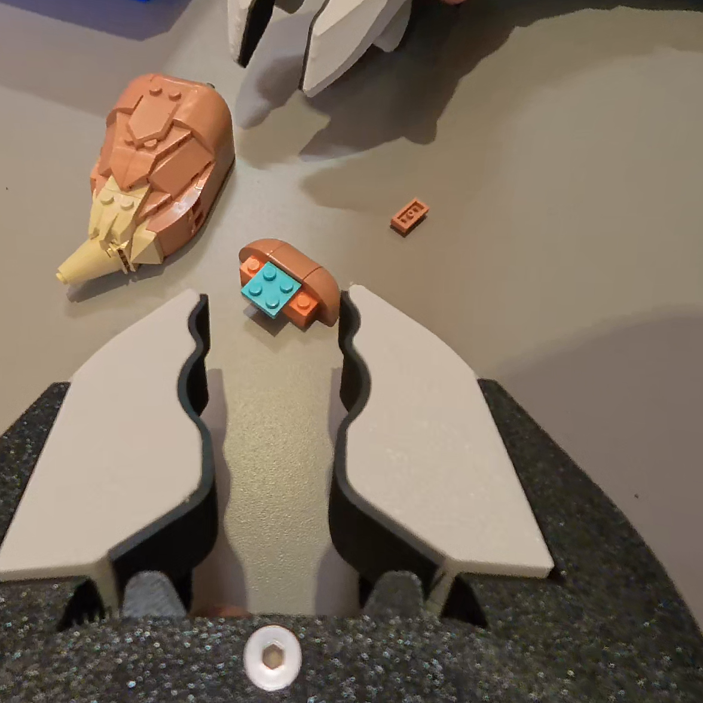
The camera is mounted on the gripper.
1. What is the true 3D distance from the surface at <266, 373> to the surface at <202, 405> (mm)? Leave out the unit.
68
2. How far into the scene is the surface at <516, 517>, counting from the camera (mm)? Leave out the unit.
74
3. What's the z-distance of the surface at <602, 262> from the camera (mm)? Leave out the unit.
215
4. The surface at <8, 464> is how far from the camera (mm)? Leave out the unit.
69
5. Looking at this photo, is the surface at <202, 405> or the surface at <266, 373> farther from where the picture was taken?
surface at <266, 373>
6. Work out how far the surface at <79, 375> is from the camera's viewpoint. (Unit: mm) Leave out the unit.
88
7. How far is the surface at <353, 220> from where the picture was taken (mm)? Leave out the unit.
205
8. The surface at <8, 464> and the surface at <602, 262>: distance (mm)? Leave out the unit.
220
